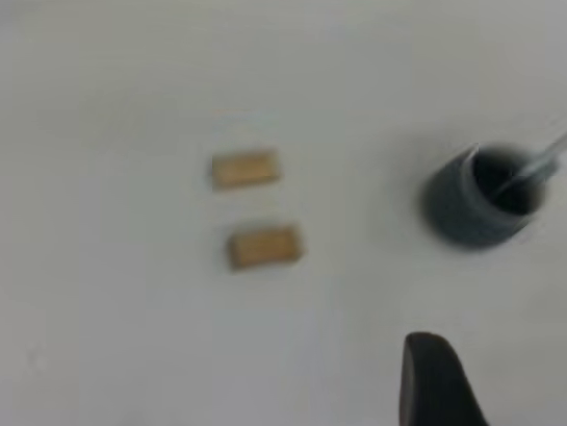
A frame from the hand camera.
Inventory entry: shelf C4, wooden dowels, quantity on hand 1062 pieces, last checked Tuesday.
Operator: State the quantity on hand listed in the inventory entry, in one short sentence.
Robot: The quantity on hand is 1062 pieces.
Operator: What's the range from the camera to the cup at column 466, row 214, in cm?
Robot: About 58.9 centimeters.
Operator: How distant is the point at column 250, row 353 from the point at column 422, row 17, in cm?
Robot: I'd say 43.2 centimeters.
Operator: Using depth, how far is the point at column 112, row 265 from the cup at column 466, row 214, in cm?
Robot: Best guess: 32.3 centimeters.
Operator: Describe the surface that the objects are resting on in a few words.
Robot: a plain, pale grey surface
Operator: So is the point at column 314, row 28 further from the camera than 40 centimeters, would you say? Answer yes or no.
Robot: yes
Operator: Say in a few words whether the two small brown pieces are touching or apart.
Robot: apart, with a gap between
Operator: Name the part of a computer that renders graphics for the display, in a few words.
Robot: the graphics processing unit (GPU)
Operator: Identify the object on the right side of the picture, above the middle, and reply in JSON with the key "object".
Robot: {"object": "dark grey cup"}
